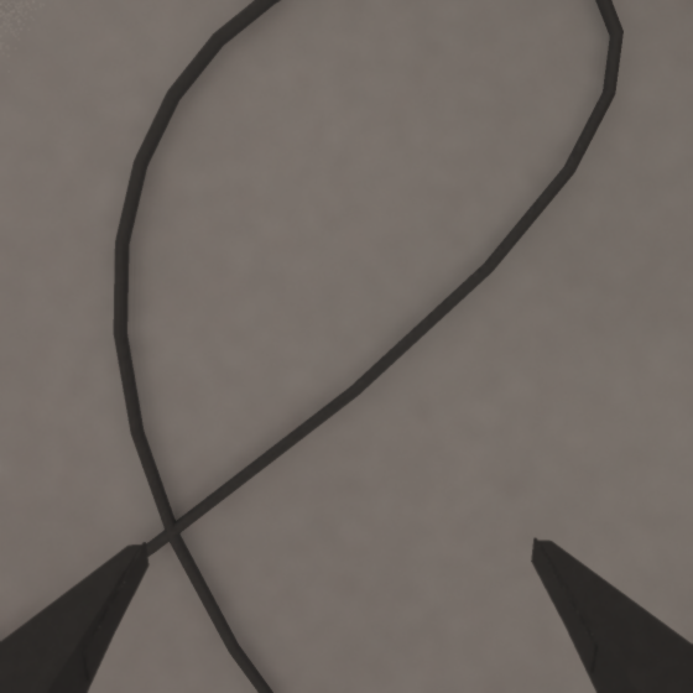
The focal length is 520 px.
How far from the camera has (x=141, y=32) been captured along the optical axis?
5.58 inches

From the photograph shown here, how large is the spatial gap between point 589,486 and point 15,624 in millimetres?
189

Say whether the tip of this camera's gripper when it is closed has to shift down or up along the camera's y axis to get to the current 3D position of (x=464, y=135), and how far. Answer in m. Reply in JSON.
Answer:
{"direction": "up", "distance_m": 0.105}

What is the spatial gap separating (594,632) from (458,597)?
4.01 inches

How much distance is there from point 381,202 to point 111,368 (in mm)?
93

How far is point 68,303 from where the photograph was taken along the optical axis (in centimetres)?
14.9

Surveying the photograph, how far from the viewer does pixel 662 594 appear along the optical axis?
0.612ft

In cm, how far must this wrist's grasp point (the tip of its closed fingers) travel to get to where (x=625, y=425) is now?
11.7

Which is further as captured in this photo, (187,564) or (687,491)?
(687,491)

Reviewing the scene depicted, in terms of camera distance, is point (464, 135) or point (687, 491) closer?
point (464, 135)

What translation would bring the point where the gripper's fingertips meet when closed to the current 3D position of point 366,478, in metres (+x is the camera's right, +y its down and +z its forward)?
(0.008, 0.000, 0.060)

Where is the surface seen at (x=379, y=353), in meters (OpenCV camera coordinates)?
(0.010, 0.002, 0.162)

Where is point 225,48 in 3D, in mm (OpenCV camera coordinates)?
(-33, -82, 145)

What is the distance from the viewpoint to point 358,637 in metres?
0.175

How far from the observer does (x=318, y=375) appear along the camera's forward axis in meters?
0.161

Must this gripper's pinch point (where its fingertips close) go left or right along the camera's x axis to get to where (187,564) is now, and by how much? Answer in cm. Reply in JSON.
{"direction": "left", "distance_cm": 4.8}

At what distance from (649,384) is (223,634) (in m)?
0.160

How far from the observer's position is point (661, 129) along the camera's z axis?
0.162m

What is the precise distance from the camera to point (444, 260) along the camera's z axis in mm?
160

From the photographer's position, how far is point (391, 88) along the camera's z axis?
151 millimetres

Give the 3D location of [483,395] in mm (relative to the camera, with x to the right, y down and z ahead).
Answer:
(44, 16, 168)

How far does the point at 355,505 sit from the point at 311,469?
19mm

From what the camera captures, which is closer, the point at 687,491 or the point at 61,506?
the point at 61,506

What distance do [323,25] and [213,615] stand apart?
0.587ft

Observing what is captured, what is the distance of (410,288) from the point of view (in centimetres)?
16.0
